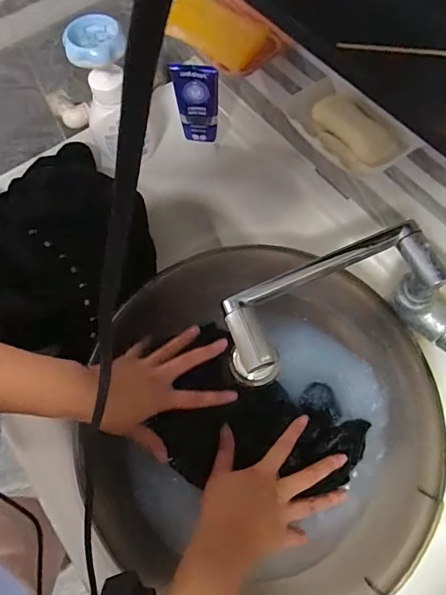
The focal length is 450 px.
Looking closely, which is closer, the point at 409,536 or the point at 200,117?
the point at 409,536

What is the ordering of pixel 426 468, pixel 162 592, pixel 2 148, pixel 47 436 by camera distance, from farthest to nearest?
pixel 2 148 → pixel 47 436 → pixel 426 468 → pixel 162 592

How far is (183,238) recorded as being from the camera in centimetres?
65.5

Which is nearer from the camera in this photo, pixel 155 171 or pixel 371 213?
pixel 371 213

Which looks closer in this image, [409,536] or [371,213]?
[409,536]

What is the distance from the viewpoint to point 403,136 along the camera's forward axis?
1.449 feet

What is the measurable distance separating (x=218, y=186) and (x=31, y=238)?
26.7cm

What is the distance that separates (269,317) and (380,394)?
16.7 centimetres

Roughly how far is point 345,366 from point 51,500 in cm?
37.6

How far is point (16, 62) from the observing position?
72.3 centimetres

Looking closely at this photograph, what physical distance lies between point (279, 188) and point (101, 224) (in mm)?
256

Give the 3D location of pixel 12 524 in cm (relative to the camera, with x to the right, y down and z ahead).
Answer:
(-22.9, 24.6, 49.9)

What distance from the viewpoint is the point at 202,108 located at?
23.74 inches

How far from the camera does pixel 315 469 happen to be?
483 millimetres

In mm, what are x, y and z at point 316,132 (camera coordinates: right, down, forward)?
(97, -171, 467)

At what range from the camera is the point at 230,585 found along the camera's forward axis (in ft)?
1.225

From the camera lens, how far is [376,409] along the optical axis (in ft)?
1.744

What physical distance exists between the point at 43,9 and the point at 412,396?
0.766m

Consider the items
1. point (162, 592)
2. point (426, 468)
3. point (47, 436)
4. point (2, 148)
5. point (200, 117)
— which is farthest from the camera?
point (2, 148)

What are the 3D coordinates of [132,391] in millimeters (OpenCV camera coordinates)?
(-87, 91, 442)

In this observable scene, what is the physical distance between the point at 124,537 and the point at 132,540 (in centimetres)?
1.0

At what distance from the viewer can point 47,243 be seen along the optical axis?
20.44 inches

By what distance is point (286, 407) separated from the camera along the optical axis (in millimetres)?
540
